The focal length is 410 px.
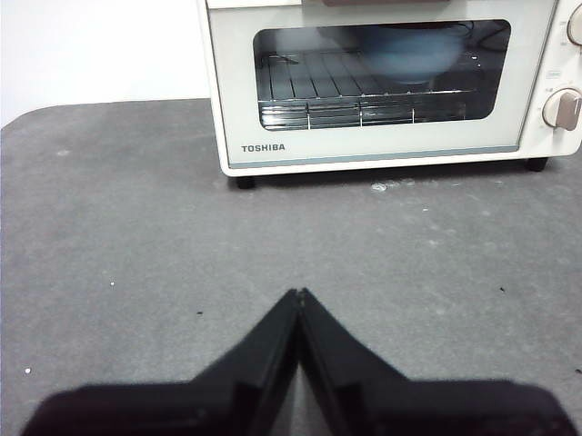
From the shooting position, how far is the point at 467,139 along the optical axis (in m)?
0.408

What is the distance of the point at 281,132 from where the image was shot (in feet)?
1.278

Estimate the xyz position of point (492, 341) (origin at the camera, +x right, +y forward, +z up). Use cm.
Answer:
(12.3, 26.2, -7.8)

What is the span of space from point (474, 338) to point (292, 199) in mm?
215

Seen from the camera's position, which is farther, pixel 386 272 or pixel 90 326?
pixel 386 272

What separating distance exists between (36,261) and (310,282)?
0.744ft

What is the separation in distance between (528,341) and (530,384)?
0.034 meters

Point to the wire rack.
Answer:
(359,102)

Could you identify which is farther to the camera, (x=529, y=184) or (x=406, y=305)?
(x=529, y=184)

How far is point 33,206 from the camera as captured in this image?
1.366 feet

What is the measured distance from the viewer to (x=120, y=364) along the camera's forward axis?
25.4 centimetres

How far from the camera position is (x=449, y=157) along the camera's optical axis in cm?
41.3

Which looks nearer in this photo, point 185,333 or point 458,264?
point 185,333

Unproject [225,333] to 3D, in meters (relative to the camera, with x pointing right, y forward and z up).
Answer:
(-0.048, 0.272, -0.076)

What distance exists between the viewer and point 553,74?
0.374 meters

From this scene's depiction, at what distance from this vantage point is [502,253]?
0.336 metres

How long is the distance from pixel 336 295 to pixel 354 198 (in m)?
0.142

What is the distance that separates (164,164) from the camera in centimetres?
48.9
